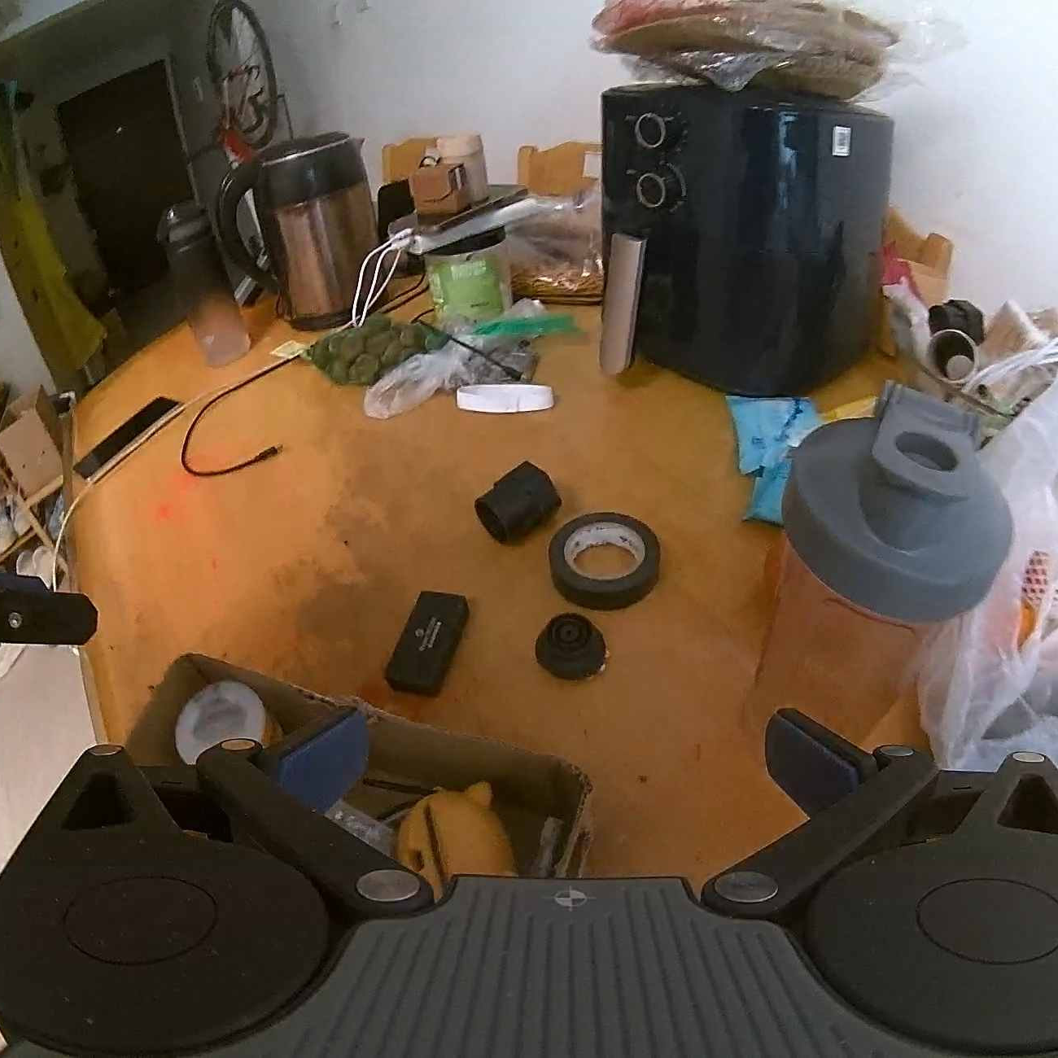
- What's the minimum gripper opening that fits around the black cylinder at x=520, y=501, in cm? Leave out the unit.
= 5.6
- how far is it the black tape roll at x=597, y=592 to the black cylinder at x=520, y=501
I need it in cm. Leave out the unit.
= 8.5
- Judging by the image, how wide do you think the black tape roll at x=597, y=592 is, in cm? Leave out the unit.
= 7.1
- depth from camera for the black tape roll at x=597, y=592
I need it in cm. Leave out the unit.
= 37.7
